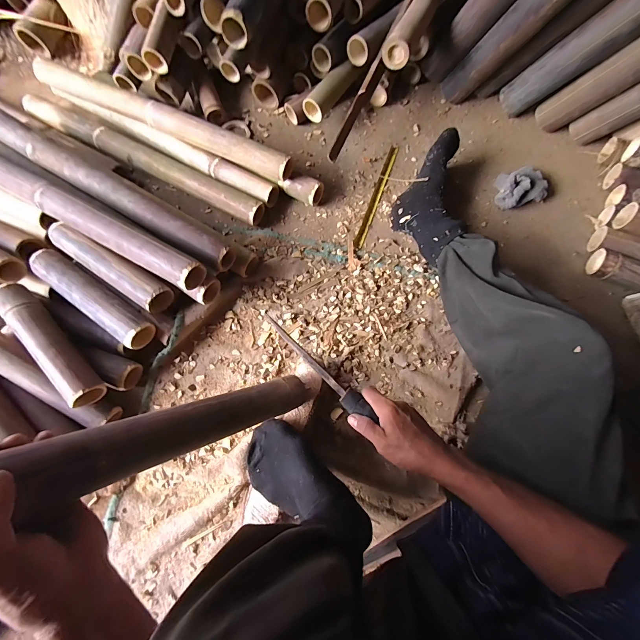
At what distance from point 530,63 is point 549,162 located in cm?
22.0

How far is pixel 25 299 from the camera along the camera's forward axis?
55.7 cm

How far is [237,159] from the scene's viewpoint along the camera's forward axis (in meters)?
0.68

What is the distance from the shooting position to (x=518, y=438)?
0.41 metres

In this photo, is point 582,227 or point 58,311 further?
point 582,227

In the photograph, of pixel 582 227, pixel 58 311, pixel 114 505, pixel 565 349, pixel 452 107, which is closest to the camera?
pixel 565 349

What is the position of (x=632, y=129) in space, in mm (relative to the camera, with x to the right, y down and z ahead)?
(771, -469, 773)

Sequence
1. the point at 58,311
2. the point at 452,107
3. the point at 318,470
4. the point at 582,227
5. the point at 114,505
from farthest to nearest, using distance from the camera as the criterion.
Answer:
1. the point at 452,107
2. the point at 582,227
3. the point at 58,311
4. the point at 114,505
5. the point at 318,470

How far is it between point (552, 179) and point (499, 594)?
832mm

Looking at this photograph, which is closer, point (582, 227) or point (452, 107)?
point (582, 227)

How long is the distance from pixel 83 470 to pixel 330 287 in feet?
1.65

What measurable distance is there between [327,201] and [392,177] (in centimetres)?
16.9

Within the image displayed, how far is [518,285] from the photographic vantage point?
1.656 feet

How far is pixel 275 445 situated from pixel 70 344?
1.354 ft

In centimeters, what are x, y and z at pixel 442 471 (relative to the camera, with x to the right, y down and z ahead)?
(15.1, 18.6, 38.5)

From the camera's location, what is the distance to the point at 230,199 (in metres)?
0.68

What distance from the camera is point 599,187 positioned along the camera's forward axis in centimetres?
73.7

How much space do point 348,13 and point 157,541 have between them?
1116 mm

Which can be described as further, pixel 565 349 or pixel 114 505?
pixel 114 505

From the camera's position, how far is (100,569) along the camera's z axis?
269mm

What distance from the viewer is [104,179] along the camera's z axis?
0.61 meters

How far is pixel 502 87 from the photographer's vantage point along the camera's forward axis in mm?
771

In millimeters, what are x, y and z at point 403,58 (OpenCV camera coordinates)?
(170, -532, 639)
